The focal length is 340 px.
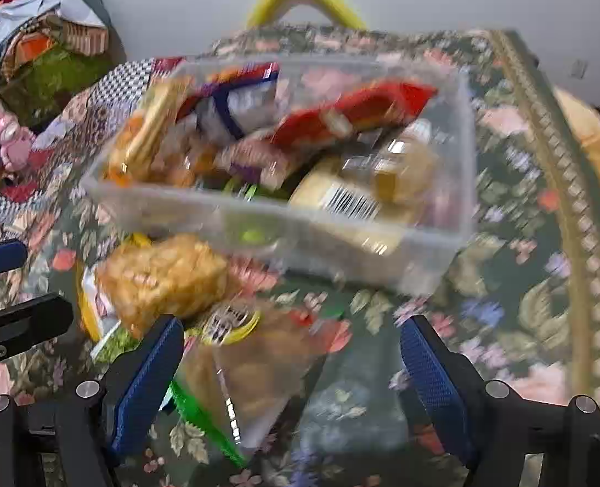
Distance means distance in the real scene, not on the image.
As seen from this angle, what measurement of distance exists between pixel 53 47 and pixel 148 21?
18.11 inches

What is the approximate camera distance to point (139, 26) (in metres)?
1.218

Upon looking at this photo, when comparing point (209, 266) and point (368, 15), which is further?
point (368, 15)

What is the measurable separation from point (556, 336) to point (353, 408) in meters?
0.131

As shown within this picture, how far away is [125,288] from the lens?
17.1 centimetres

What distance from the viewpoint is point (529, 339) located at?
16.2 cm

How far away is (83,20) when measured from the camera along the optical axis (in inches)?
38.90

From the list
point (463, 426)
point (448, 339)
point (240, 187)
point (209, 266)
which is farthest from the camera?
point (240, 187)

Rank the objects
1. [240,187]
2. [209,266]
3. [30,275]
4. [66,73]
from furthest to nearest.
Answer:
[66,73] → [30,275] → [240,187] → [209,266]

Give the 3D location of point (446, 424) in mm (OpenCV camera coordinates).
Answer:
(38, 46, 72)

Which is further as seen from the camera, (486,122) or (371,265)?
(486,122)

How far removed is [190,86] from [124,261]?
0.138 metres

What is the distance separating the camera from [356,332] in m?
0.190

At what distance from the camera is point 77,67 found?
1116 mm

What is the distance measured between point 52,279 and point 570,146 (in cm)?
52.2

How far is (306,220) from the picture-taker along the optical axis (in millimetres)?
163

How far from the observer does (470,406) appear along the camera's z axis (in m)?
0.068

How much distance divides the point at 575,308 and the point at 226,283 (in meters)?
0.236

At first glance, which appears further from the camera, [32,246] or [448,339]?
[32,246]

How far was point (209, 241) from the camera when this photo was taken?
230mm

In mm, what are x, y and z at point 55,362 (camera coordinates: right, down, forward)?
(-198, 100, 212)

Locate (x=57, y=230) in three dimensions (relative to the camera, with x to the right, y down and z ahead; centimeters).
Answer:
(-25.2, -1.2, 28.8)

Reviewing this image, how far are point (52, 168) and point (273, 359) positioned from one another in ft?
2.731
